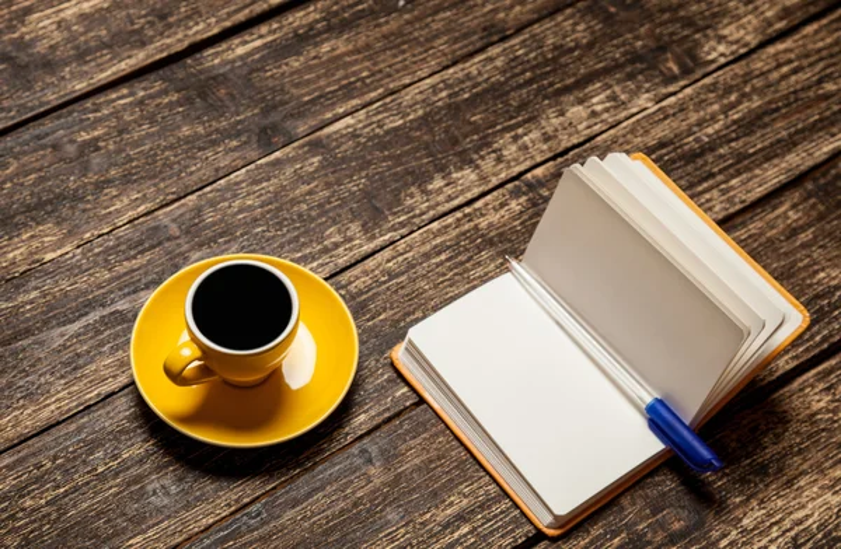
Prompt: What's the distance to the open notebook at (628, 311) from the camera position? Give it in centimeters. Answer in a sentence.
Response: Looking through the camera, the open notebook at (628, 311) is about 79.9 cm away.

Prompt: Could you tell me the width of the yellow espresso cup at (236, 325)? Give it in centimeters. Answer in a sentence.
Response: The physical width of the yellow espresso cup at (236, 325) comes out to 5.6 cm.

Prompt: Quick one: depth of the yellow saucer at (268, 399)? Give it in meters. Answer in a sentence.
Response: From the viewpoint of this photo, the yellow saucer at (268, 399) is 0.797 m away.

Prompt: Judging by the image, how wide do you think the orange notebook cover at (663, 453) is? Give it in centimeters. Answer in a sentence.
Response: The orange notebook cover at (663, 453) is roughly 17.1 cm across.

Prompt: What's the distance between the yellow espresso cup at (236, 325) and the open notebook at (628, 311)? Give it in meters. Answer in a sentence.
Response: The distance of the yellow espresso cup at (236, 325) from the open notebook at (628, 311) is about 0.192 m.

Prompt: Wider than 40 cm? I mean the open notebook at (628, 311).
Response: No.

